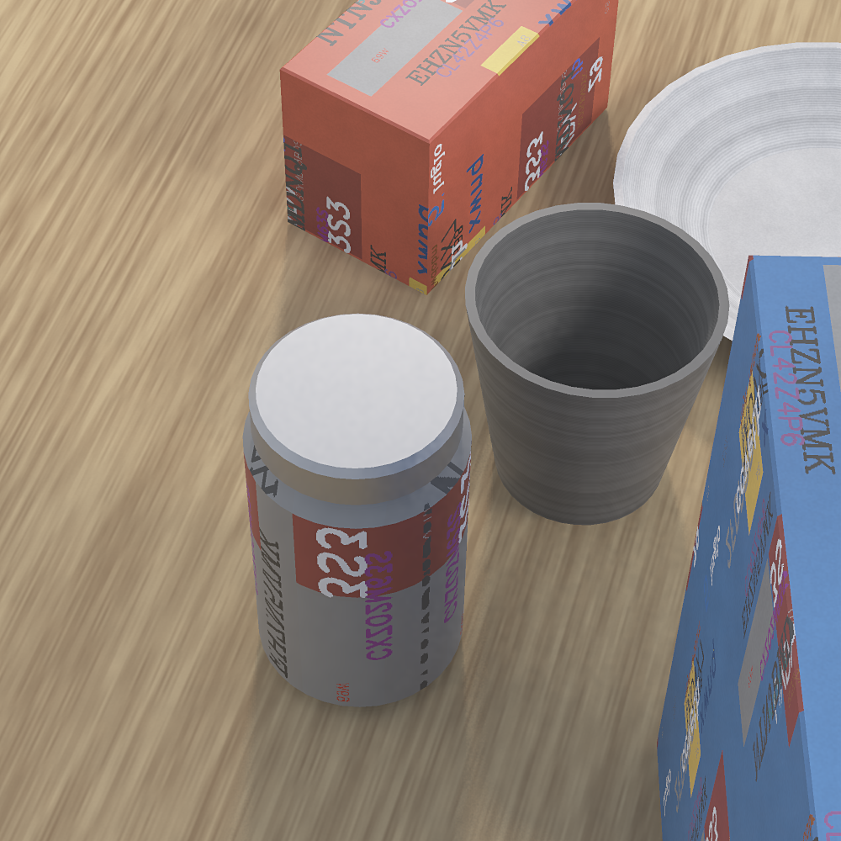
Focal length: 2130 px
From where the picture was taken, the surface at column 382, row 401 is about 22.1 inches away.
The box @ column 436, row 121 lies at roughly 27.1 inches from the camera.
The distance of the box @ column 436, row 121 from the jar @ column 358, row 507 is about 7.0 inches.
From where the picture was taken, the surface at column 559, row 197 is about 30.3 inches away.
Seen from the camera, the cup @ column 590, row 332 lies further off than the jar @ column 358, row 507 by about 5.2 inches.
